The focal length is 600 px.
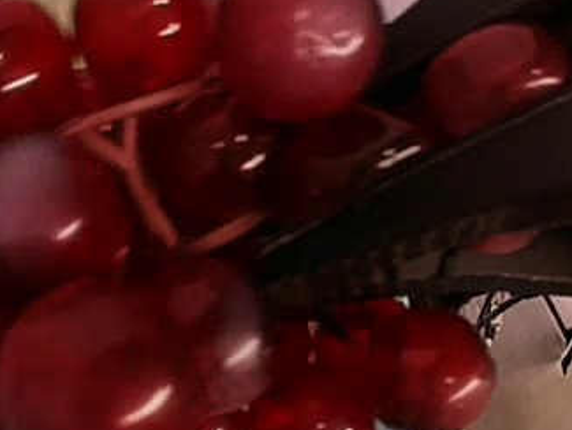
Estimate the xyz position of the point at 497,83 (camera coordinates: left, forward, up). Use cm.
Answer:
(-2.4, 6.6, 1.5)

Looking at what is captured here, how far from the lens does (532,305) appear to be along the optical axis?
71.1cm

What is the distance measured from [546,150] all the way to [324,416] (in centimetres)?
4.9

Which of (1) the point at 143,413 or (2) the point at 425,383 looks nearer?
(1) the point at 143,413

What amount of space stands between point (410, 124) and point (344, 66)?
0.01m

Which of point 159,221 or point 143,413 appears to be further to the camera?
point 159,221

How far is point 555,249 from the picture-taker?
93mm

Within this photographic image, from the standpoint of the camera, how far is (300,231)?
7.9cm

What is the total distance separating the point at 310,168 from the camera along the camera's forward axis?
7.5cm

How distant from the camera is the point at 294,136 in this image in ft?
0.25

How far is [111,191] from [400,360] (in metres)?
0.05

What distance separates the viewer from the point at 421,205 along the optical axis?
7.0 cm

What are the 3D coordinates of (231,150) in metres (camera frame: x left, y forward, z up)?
(0.007, 0.077, 0.008)

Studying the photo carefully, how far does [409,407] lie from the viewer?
0.270 feet

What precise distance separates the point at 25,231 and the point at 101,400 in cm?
2.3

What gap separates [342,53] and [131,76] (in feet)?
0.09

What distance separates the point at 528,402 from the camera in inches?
24.38

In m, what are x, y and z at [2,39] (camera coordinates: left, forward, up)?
(0.037, 0.070, 0.022)

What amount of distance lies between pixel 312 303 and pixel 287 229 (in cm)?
1.3

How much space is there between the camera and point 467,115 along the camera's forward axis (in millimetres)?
68
